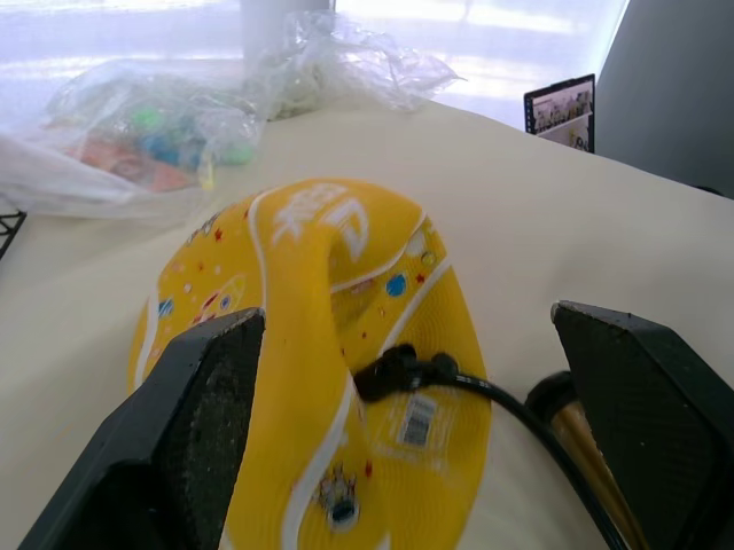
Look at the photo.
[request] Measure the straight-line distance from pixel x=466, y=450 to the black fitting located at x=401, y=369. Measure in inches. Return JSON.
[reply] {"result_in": 1.8}
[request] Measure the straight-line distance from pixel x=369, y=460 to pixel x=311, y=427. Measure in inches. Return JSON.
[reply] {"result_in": 0.9}
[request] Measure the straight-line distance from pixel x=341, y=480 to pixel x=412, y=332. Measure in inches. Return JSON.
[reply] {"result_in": 4.3}
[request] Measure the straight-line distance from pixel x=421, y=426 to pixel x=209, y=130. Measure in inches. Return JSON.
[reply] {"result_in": 15.8}
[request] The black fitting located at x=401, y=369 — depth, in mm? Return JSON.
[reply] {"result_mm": 196}
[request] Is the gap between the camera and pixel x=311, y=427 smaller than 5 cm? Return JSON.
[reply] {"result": false}
